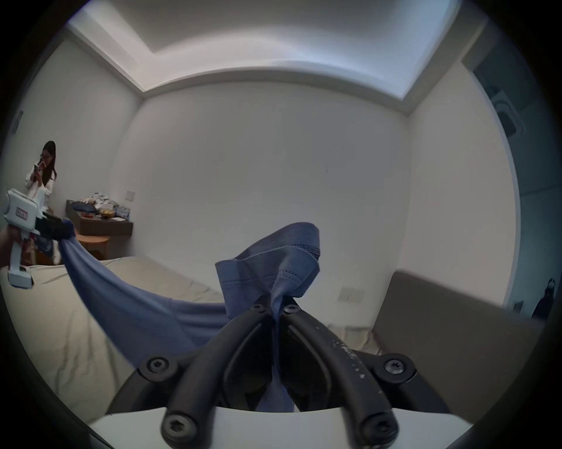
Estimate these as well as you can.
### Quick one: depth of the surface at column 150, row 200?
119.8 cm

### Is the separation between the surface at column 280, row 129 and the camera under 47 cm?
no

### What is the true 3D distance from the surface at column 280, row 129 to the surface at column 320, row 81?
62.2 cm

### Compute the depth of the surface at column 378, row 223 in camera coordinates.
99.0 cm

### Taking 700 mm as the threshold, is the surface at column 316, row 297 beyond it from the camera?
yes

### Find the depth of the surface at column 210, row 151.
114.5 cm

